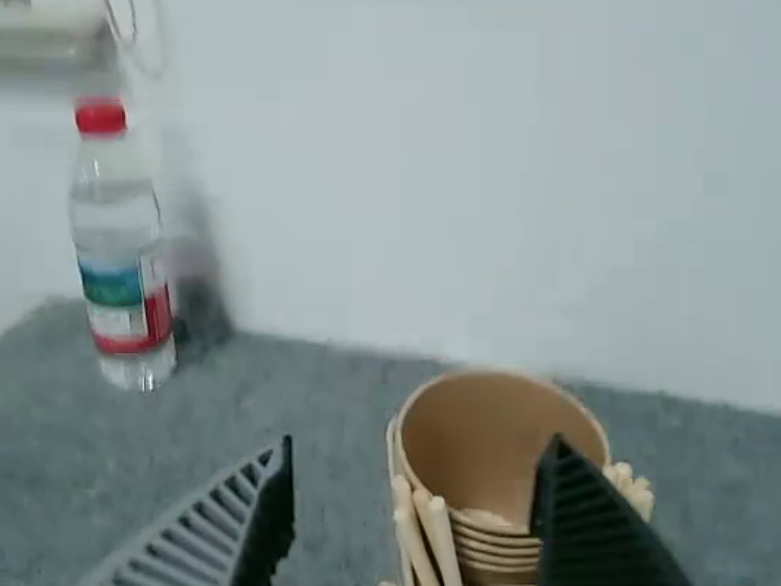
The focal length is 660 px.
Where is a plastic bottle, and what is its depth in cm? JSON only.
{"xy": [112, 200], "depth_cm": 43.8}
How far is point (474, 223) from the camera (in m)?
0.475
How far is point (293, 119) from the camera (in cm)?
45.9
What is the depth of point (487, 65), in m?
0.405
